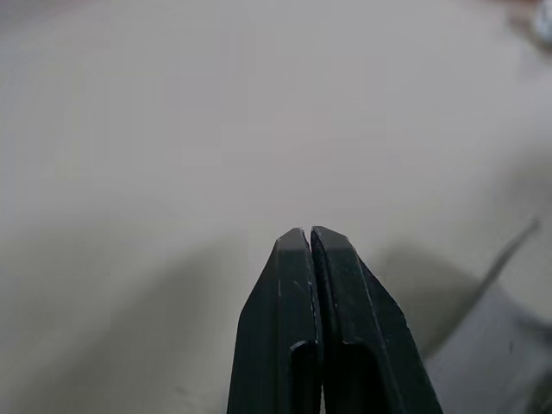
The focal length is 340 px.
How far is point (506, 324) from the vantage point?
148 millimetres

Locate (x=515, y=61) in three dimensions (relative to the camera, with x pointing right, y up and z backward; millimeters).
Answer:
(178, 111, -255)

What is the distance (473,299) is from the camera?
153mm

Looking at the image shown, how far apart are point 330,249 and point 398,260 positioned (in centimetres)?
9.9

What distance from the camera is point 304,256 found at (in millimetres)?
76

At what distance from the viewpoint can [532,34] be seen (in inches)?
10.29

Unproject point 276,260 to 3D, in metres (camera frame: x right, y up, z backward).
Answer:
(0.000, -0.012, -0.076)

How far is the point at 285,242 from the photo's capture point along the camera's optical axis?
0.272 ft

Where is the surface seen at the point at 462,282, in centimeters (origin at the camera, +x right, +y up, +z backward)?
(8.5, -3.4, -15.7)

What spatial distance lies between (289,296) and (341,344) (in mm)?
13

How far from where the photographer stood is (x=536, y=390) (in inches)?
5.43

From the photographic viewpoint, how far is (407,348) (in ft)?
0.19

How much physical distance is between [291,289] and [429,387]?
0.03m

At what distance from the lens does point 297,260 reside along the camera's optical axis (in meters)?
0.07

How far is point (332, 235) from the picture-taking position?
0.274 feet
